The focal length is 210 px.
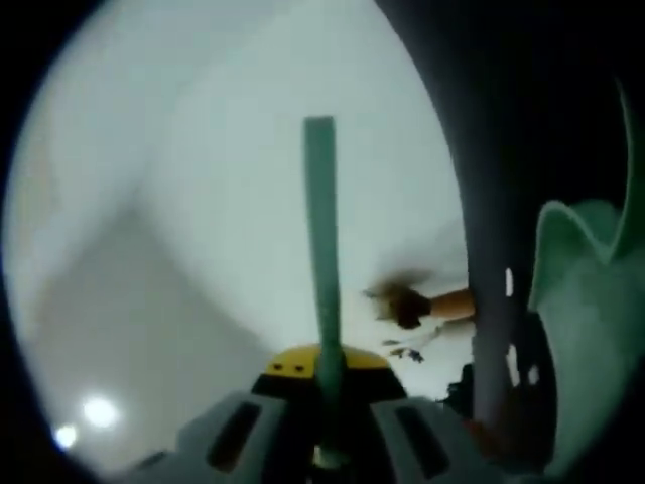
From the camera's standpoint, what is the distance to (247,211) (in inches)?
27.62

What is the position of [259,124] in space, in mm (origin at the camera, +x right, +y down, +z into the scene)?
(-198, -327, 494)

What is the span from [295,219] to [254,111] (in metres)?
0.360

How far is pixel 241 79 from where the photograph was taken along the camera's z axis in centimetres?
41.2

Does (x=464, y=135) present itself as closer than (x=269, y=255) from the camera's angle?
Yes

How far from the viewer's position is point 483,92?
0.107 metres

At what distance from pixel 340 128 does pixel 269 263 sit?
599mm

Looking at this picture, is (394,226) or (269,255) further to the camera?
(269,255)

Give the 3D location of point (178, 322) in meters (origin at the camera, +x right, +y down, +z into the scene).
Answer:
(-1.101, 0.571, 1.158)

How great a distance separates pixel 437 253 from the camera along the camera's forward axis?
1.978ft

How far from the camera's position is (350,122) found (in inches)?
17.45

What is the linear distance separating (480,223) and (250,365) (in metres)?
2.018

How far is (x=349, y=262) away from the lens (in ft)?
2.375

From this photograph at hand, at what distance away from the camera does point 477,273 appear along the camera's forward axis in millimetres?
417

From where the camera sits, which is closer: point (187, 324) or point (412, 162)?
point (412, 162)

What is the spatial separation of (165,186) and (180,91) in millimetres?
468

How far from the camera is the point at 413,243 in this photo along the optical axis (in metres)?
0.606
